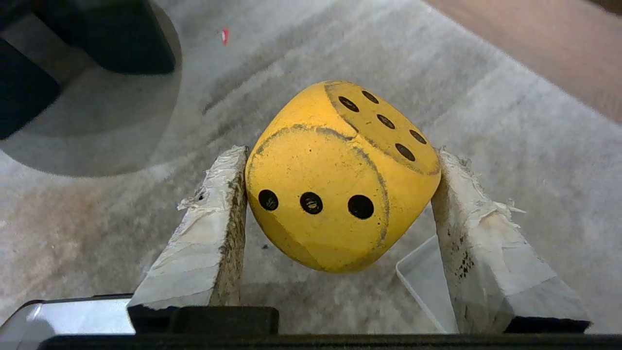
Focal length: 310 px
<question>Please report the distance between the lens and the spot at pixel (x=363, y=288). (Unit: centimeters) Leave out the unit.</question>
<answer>62.6</answer>
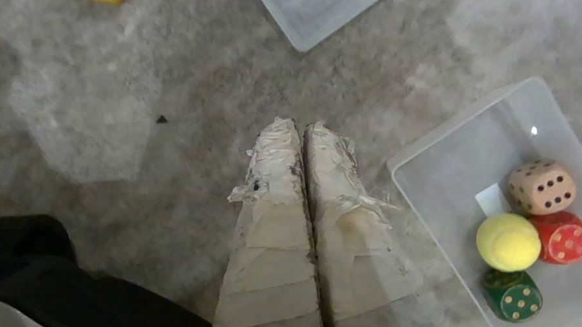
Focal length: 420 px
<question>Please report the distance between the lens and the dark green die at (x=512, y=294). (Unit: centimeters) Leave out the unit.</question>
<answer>48.6</answer>
